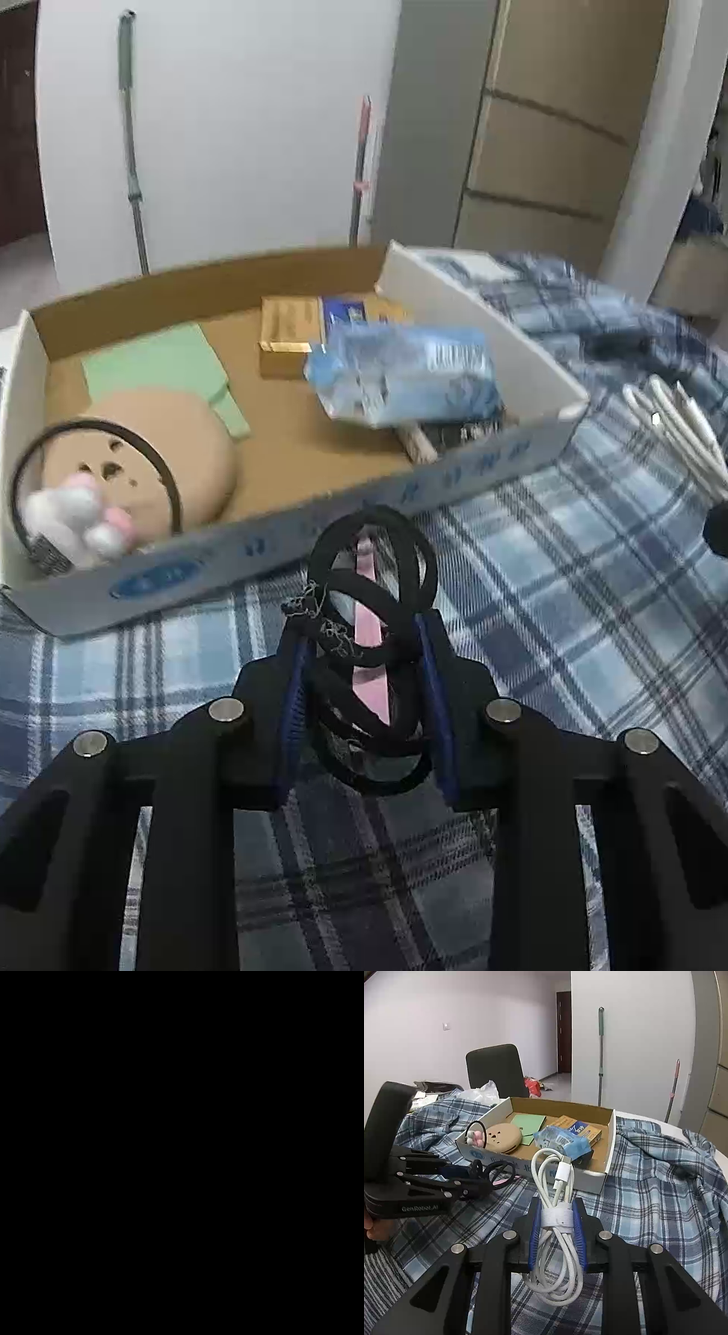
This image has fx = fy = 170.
Estimate the camera's range to the point at (491, 1149). Measure in cm. Answer: Roughly 27.5 centimetres
Measure the straight-line distance from the point at (577, 1275) to the point at (553, 1051). Measure in cm. Answer: Roughly 416.3 centimetres
the depth at the point at (424, 1086), in cm? Answer: Roughly 50.8 centimetres
Would you say the tan round pouch at (504, 1136) or the blue plaid shirt at (667, 1184) is farther from the camera? Answer: The tan round pouch
From this vantage point, how far off is the black chair at (495, 1068), in cm? Answer: Roughly 97.6 centimetres
Distance from camera to the mop at (600, 1054): does it exceed 200 centimetres? Return a boolean. Answer: False
